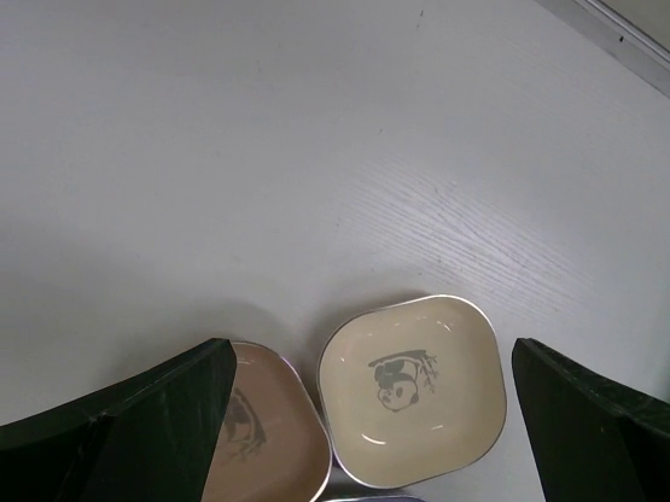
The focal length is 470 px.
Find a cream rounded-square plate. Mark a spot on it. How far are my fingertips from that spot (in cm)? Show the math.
Where the fingertips would meet: pixel (371, 347), depth ≈ 14.9 cm
Cream rounded-square plate: pixel (412, 383), depth ≈ 39.4 cm
Ahead = object depth − fingertip depth = 39.4 − 14.9 = 24.5 cm
Right of the fingertips ≈ 2.5 cm
Down from the fingertips ≈ 5.6 cm
Distance = √(ahead² + right² + down²) = √(24.5² + 2.5² + 5.6²) = 25.3 cm
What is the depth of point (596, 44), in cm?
40.1
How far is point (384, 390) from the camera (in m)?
0.390
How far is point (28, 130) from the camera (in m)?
0.312
